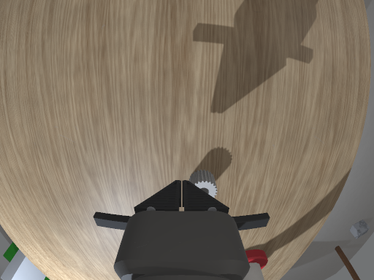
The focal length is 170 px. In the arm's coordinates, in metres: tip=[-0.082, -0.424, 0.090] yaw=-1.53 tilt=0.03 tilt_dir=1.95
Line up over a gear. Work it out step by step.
Gear: pixel (204, 181)
Spot straight below the gripper: (183, 160)
Offset right in the image ~ 0.022 m
Offset up in the image ~ -0.013 m
Image right, in the arm's axes = (cos(yaw), sin(yaw)) = (cos(-1.53), sin(-1.53)) = (0.041, -0.999)
Image up, in the arm's axes = (-sin(yaw), cos(yaw)) = (0.999, 0.041)
Move = offset right * image right + offset up * image up = 0.022 * (0.041, -0.999) + (-0.013) * (0.999, 0.041) = (-0.012, -0.023) m
New position = tip + move = (-0.082, -0.424) + (-0.012, -0.023) = (-0.094, -0.447) m
Length of the move = sqrt((-0.012)**2 + (-0.023)**2) = 0.026 m
Lined up before moving (within 0.02 m)? 0.026 >= 0.02, so no
